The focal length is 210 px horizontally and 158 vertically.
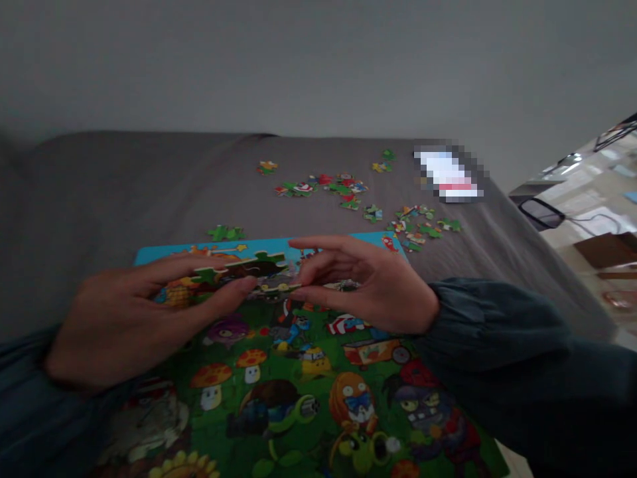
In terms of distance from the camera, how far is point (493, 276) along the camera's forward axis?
0.871 feet

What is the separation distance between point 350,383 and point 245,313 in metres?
0.126

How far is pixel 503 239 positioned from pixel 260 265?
359 millimetres

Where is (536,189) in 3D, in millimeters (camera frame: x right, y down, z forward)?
(1217, -372, 1086)

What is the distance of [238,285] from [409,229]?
24.6 cm

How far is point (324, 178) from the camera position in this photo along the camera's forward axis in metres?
0.334

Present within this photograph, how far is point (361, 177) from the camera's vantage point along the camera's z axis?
345 millimetres

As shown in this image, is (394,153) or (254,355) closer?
(254,355)

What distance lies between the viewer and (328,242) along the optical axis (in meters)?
0.155

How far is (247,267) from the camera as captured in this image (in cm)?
14.7

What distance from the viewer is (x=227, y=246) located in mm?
257

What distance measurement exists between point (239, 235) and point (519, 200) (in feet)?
4.805

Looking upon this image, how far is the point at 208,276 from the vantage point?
14.8cm

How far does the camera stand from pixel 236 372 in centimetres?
18.5

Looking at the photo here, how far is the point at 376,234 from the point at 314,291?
160 mm

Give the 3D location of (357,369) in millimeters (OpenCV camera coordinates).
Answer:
(36, 160, 192)

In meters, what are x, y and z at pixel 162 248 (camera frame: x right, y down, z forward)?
(-0.170, 0.013, 0.250)

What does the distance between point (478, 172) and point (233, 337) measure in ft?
1.711

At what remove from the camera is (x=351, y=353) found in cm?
20.0
